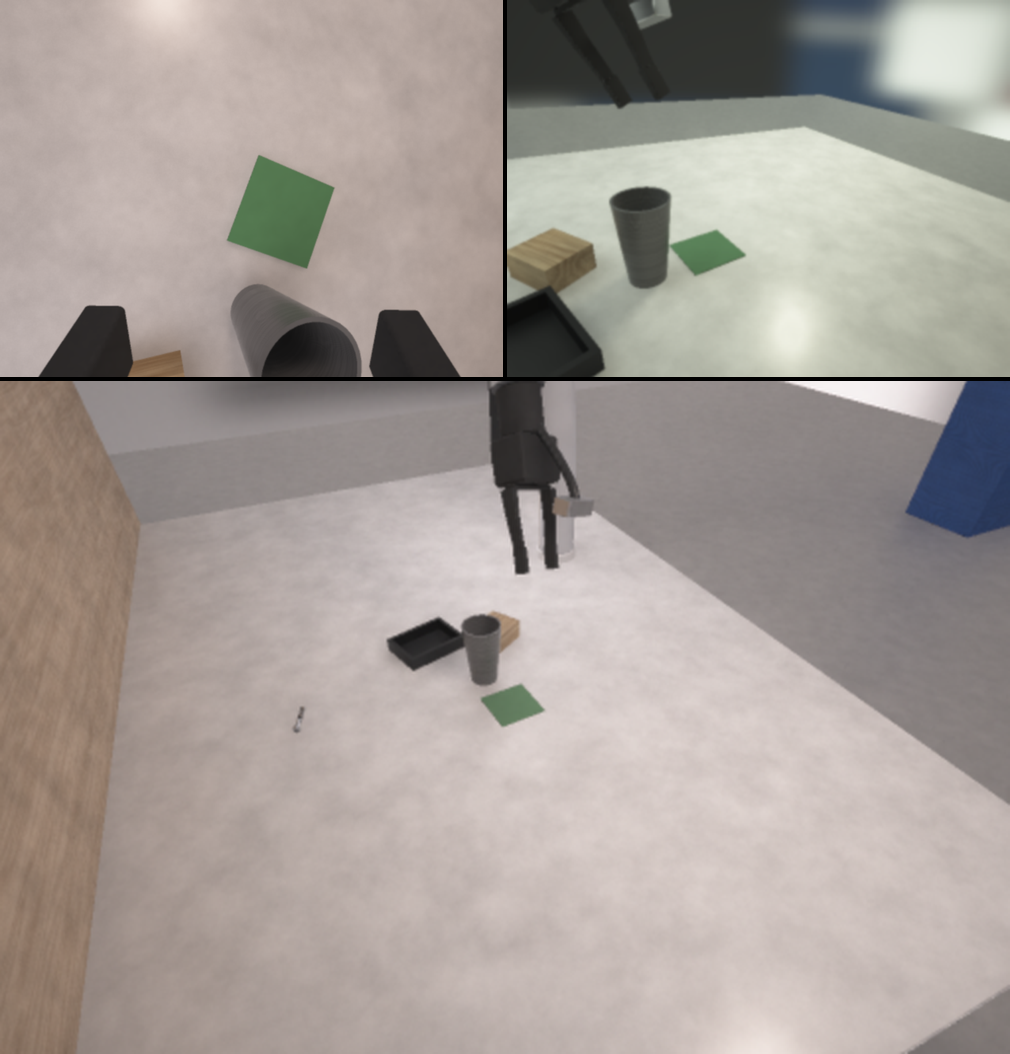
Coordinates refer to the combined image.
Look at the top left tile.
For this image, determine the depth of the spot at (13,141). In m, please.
0.249
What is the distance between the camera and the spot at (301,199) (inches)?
12.2
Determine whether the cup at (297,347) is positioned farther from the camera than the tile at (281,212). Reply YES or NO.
NO
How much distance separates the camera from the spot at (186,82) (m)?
0.284
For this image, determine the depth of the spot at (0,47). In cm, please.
24.7
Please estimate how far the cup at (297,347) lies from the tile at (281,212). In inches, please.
4.3
